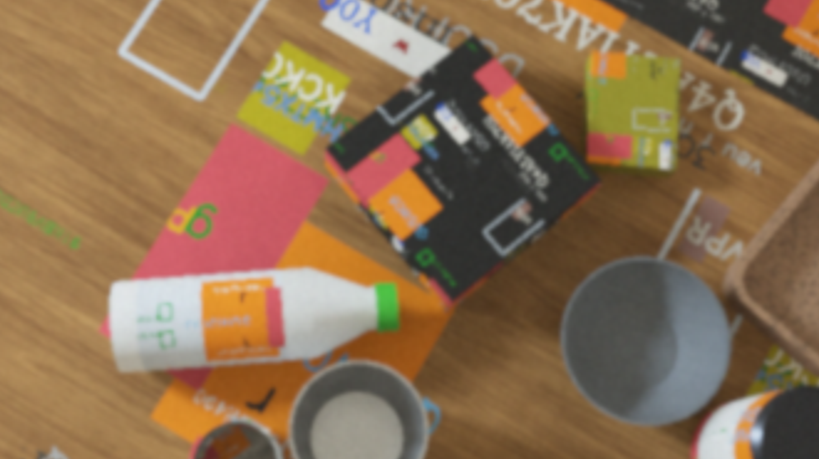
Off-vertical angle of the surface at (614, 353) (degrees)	90
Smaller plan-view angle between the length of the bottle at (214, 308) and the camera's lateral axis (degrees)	5
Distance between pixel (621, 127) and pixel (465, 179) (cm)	11.3
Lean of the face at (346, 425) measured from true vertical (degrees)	90
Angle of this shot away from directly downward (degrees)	13
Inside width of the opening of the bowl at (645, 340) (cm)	10.0
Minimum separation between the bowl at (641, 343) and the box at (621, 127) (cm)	6.3
